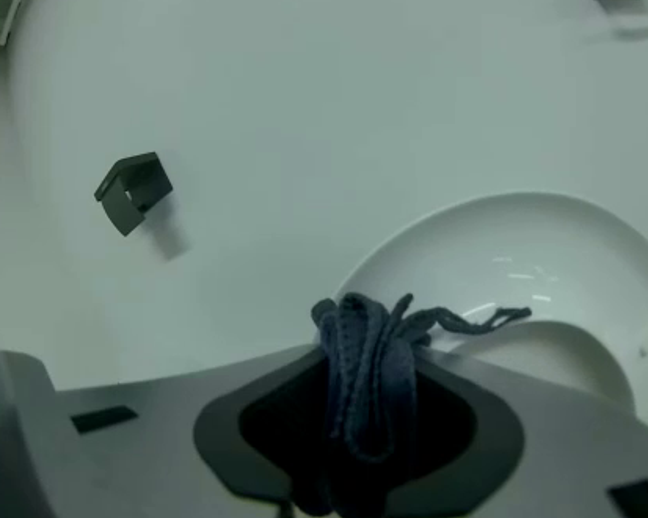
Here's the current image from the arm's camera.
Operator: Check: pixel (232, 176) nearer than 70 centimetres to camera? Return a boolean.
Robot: True
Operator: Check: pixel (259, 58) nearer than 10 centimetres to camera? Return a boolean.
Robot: False
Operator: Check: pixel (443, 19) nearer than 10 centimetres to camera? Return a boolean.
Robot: False
